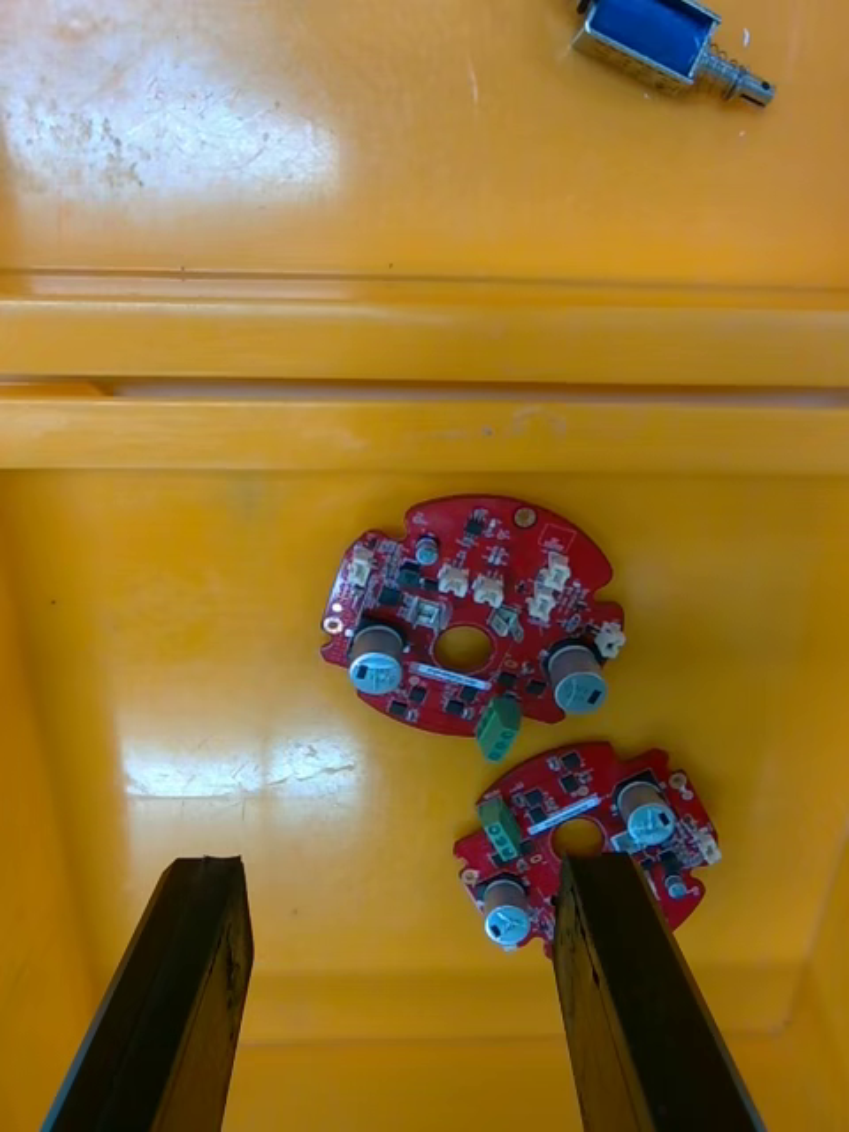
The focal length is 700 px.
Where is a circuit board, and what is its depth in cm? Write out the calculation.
Location: (526, 579)
Edges: (324, 615), (621, 615)
Size in the image = 621 - 324 = 297 px
Physical size: about 9.3 cm
Depth = focal length * physical size / size in the image = 700 * 9.3 / 297 = 21.9 cm
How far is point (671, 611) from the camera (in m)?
0.229
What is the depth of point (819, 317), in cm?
13.7
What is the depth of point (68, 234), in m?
0.186
